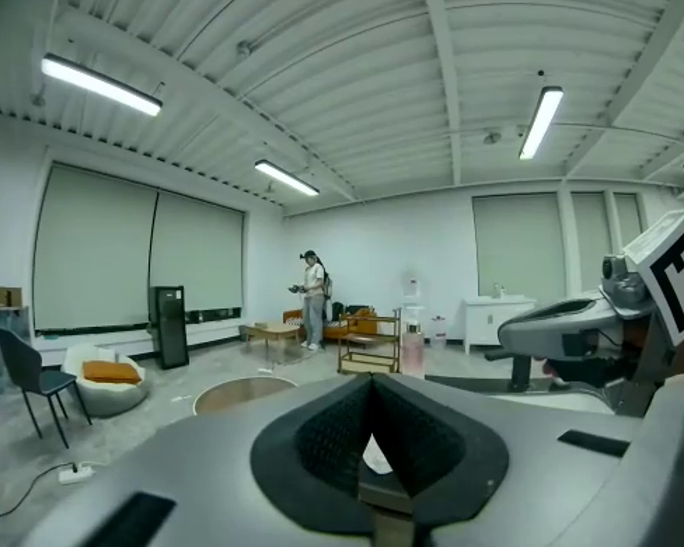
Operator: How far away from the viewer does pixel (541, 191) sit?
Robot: 102.4 in
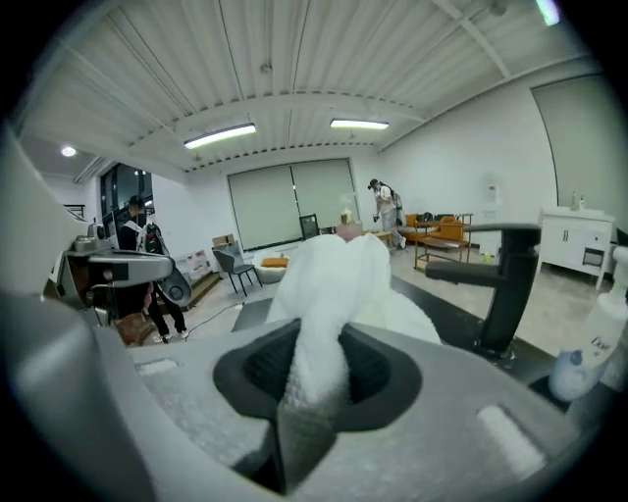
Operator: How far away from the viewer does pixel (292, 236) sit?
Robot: 168.4 in
